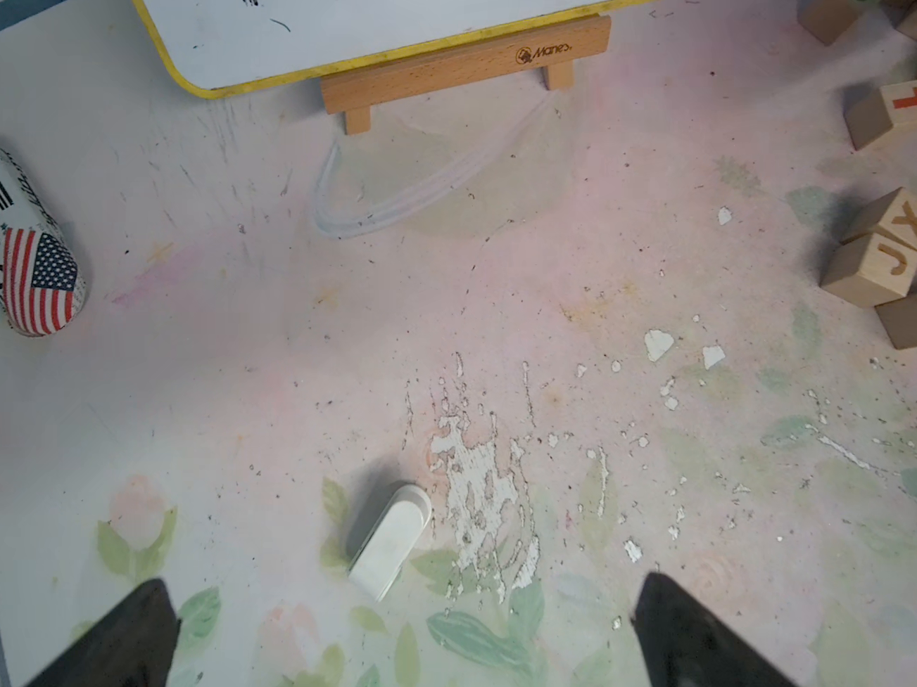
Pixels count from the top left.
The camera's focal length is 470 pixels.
Input: If the photo is trimmed a little at a time from the top, which of the easel or the block @ column 871, row 268 gets cut off first?
Output: the easel
Input: After rotating the image a quarter turn to the right, would the block @ column 871, row 268 sit above or below the easel?
Output: below
Input: Knock the easel into the block @ column 871, row 268: which way does the block @ column 871, row 268 go on camera, right or left?
Output: right
